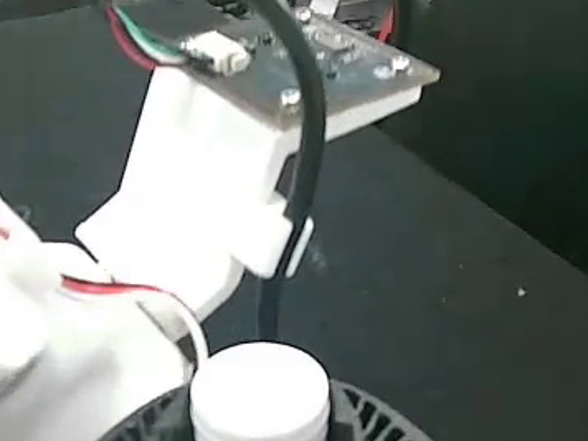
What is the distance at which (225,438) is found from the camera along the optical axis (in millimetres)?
110

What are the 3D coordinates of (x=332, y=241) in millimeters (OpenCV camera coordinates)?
(24, 14, 470)

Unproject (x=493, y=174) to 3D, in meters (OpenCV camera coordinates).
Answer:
(0.198, -0.046, 0.746)

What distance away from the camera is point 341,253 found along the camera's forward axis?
0.462m

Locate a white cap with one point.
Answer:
[261, 413]

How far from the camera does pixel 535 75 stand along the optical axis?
67.3 centimetres

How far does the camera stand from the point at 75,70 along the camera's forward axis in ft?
1.852

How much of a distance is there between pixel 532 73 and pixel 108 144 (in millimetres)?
384

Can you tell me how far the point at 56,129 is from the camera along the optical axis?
1.674ft

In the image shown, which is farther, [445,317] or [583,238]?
[583,238]

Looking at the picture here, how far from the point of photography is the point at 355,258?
46.2 cm

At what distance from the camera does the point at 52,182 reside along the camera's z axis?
47.2 cm

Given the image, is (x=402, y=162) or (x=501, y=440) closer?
(x=501, y=440)

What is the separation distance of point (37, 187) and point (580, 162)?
1.552 ft

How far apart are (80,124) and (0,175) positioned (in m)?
0.071

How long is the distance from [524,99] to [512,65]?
1.31 inches

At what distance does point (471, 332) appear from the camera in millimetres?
430
